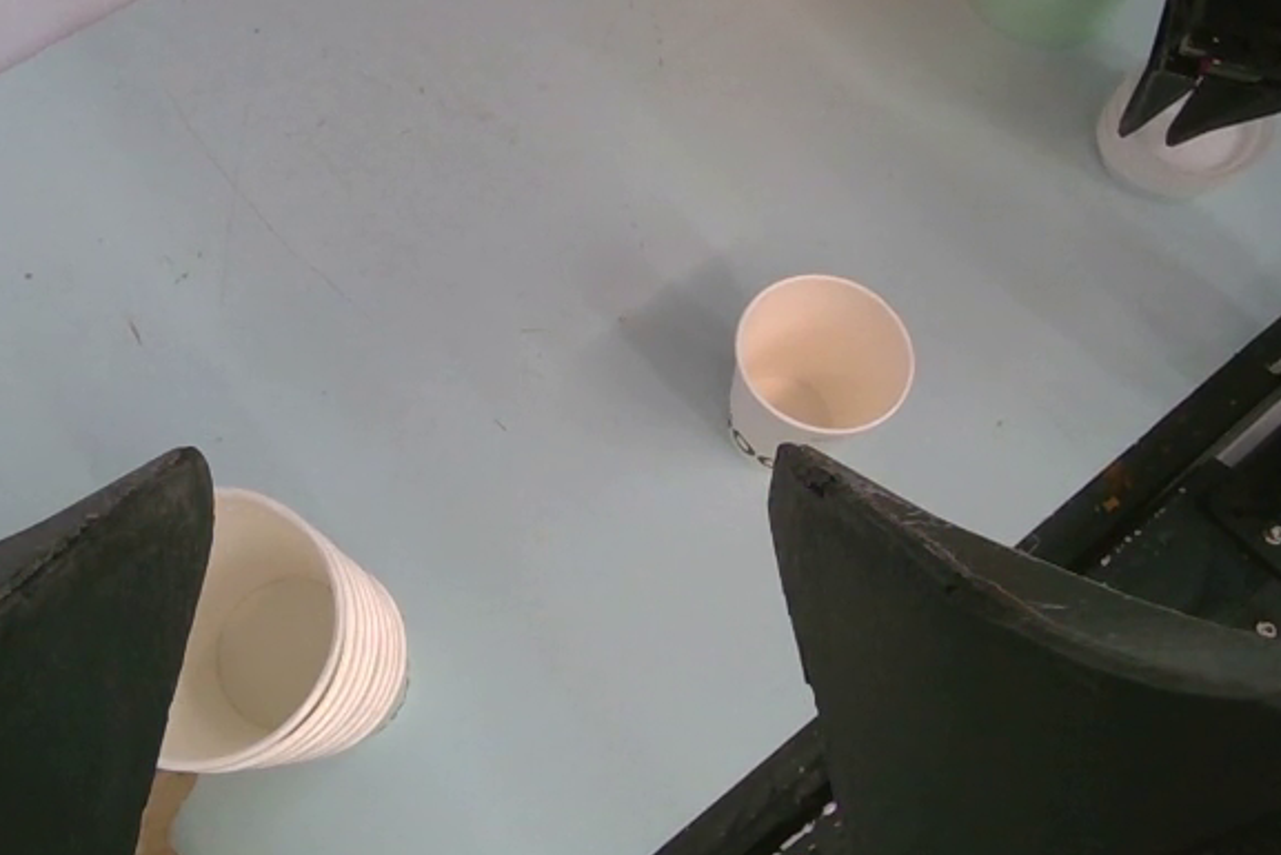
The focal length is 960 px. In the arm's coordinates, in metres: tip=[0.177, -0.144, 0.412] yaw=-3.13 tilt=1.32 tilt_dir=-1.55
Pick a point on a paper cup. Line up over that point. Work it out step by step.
Paper cup: pixel (824, 347)
Going straight down, the gripper lands at: (539, 703)
Error right in the picture ≈ 0.166 m
Error up in the picture ≈ 0.182 m
Picture right, in the arm's axes = (cos(yaw), sin(yaw)) = (cos(-3.13), sin(-3.13)) = (-1.000, -0.012)
Picture up, in the arm's axes = (-sin(yaw), cos(yaw)) = (0.012, -1.000)
Move = error right × picture right + error up × picture up = 0.166 × (-1.000, -0.012) + 0.182 × (0.012, -1.000) = (-0.164, -0.184) m
Goal = tip + move = (0.177, -0.144) + (-0.164, -0.184) = (0.013, -0.328) m
Distance to move = √((-0.164)² + (-0.184)²) = 0.246 m
Lined up before the move (within 0.02 m)? 0.246 ≥ 0.02, so no
